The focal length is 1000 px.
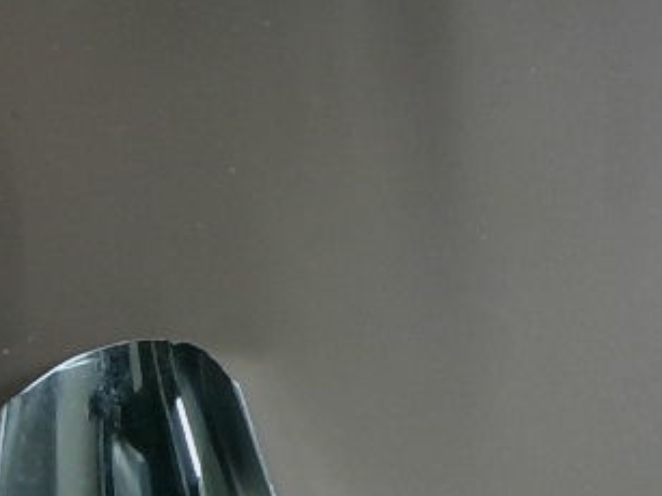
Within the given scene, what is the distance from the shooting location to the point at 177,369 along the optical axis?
0.304 metres

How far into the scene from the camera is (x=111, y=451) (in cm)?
29.9

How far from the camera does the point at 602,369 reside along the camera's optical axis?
304 mm

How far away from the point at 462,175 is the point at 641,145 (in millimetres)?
56

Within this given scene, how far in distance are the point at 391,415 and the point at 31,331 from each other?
114mm

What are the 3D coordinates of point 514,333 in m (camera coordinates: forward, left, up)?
(0.306, -0.057, -0.027)

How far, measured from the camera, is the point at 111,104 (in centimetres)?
31.4

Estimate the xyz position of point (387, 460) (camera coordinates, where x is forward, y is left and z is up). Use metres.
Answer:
(0.312, -0.018, -0.067)

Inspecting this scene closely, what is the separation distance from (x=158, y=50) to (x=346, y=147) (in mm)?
63

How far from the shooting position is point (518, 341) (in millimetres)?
306

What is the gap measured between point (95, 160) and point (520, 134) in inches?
5.11

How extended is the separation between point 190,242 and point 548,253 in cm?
11.0

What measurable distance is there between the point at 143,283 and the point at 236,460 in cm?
6.3

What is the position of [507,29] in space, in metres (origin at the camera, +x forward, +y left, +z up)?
(0.303, -0.054, 0.067)

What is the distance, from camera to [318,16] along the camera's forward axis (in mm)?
307

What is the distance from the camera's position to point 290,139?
0.310 metres

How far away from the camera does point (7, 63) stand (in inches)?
12.44

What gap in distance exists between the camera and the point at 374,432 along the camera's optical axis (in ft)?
1.023
